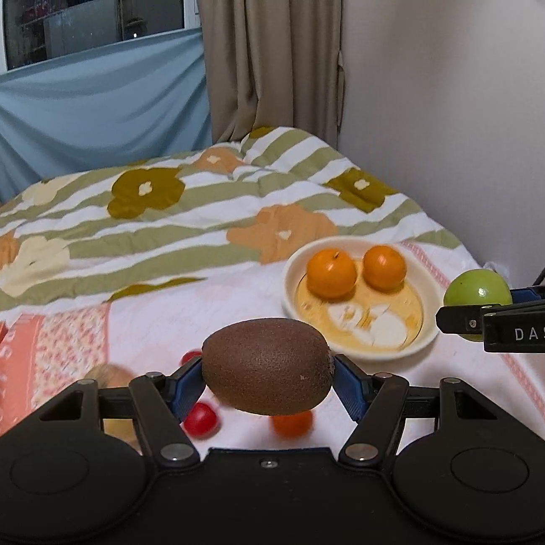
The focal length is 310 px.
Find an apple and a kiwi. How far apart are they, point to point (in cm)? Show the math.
Apple: pixel (478, 286), depth ≈ 18.0 cm
Kiwi: pixel (266, 366), depth ≈ 12.7 cm
Offset across the image ≈ 14.9 cm
Depth offset = 18.0 - 12.7 = 5.3 cm
Total distance = √(offset across the image² + depth offset²) = √(14.9² + 5.3²) = 15.8 cm
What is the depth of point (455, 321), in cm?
16.2
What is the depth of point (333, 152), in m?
1.072
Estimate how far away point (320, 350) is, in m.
0.135
